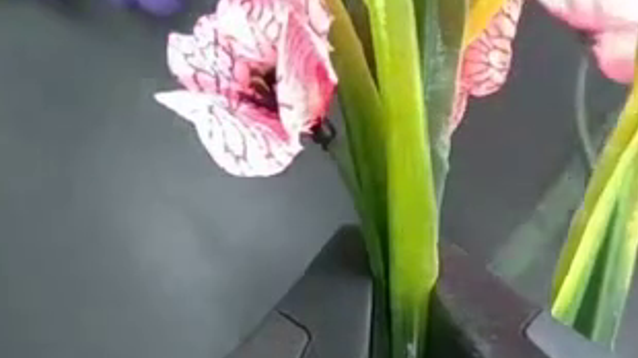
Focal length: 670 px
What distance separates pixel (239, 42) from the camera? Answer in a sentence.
Its depth is about 11.6 cm.
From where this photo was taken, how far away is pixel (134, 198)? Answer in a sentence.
The camera is 25.1 cm from pixel (134, 198).
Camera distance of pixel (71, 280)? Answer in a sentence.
It's roughly 25.0 cm from the lens.
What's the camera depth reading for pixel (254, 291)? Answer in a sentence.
The depth is 24.1 cm.
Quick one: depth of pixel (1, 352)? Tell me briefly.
24.9 cm.
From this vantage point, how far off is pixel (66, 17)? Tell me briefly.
Approximately 26.7 cm.
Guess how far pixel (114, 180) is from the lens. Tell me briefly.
Estimated at 25.4 cm.
